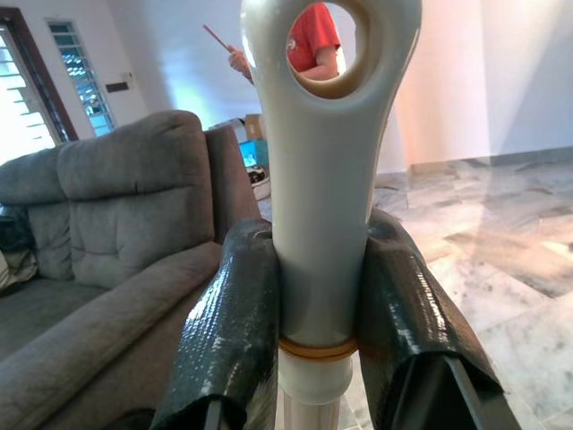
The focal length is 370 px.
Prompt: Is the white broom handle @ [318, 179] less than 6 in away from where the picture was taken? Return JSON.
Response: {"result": true}

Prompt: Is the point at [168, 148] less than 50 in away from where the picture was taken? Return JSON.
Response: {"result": true}

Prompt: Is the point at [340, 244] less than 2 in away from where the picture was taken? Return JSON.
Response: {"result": false}

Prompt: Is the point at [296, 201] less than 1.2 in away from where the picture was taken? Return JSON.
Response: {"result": false}

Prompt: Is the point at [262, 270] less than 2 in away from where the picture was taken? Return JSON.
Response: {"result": false}

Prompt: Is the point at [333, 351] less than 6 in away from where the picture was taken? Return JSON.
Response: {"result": true}

